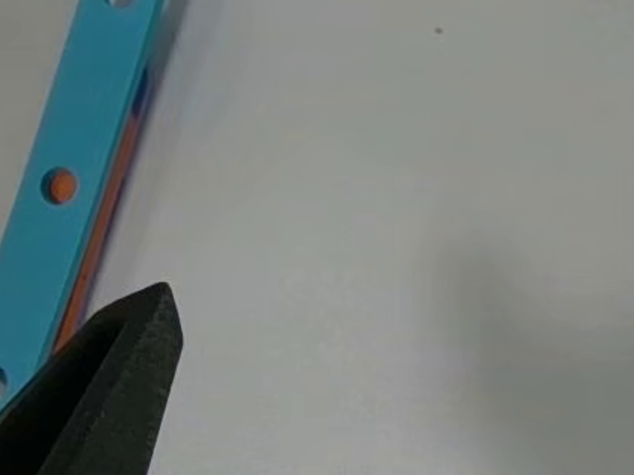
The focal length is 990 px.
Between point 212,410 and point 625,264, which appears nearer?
point 625,264

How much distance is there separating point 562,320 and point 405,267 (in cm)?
3.9

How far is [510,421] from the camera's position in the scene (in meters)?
0.217

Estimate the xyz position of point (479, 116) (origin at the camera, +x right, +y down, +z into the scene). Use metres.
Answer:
(0.039, -0.028, 0.235)

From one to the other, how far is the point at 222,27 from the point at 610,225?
109 mm

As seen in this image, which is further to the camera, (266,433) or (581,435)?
(266,433)

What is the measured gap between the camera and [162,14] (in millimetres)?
264

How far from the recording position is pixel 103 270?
255 mm

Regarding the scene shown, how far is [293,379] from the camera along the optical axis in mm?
234

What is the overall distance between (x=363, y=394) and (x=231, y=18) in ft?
0.329

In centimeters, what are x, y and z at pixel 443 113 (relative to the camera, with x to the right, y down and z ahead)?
(3.1, -2.9, 23.7)

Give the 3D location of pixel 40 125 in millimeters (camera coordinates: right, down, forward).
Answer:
(-65, -26, 254)

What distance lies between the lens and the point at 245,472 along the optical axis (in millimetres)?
233

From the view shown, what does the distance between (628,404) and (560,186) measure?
2.09 inches

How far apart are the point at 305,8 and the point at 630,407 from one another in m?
0.126

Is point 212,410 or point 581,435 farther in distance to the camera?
point 212,410

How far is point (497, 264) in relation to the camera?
22.6 cm

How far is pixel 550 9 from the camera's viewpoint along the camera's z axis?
0.235 meters

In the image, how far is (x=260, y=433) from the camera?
0.234 meters

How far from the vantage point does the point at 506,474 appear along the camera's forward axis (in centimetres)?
21.4
